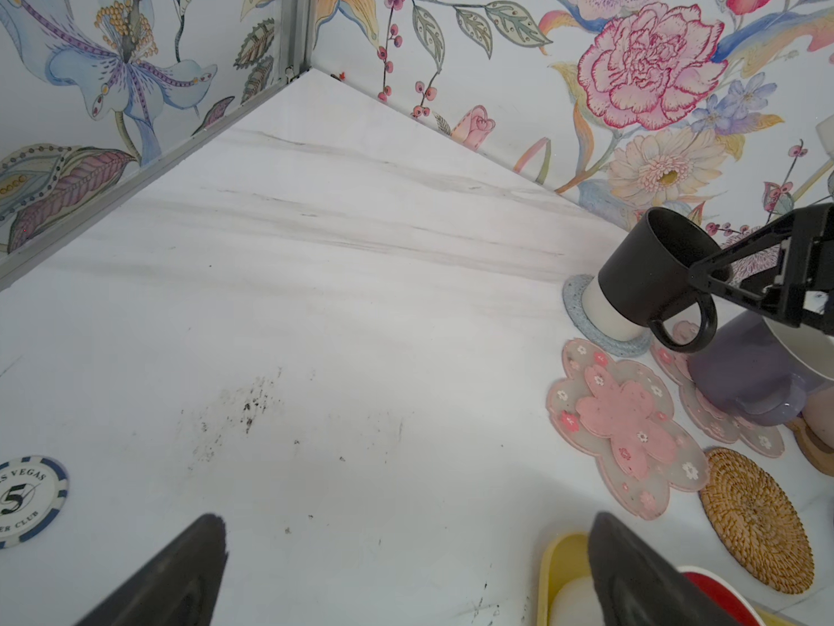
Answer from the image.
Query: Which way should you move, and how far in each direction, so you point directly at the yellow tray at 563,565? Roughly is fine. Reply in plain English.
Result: Pointing the fingers straight at the yellow tray calls for a shift of 4 inches to the right and 6 inches down.
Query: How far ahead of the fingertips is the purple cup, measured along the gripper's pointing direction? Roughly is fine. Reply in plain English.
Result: The approach depth from the fingertips to the purple cup is about 9 inches.
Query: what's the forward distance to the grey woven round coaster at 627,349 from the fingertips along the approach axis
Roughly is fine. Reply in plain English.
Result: Ignoring sideways offset, the grey woven round coaster at 627,349 is ahead of the fingertips along the gripper's pointing direction by 11 inches.
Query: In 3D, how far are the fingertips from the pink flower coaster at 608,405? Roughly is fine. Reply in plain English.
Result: Measured from the fingertips, the pink flower coaster at 608,405 is 12 inches away.
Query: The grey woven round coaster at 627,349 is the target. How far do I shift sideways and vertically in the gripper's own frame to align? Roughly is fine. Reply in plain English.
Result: The alignment correction needed for the grey woven round coaster at 627,349 in the gripper's own frame is 9 inches to the right and 4 inches down.
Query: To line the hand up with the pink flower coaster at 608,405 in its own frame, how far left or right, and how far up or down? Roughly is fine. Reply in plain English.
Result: The alignment correction needed for the pink flower coaster at 608,405 in the gripper's frame is 7 inches to the right and 5 inches down.
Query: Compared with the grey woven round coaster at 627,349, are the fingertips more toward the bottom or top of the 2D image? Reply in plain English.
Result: The fingertips are closer to the bottom edge than the grey woven round coaster at 627,349.
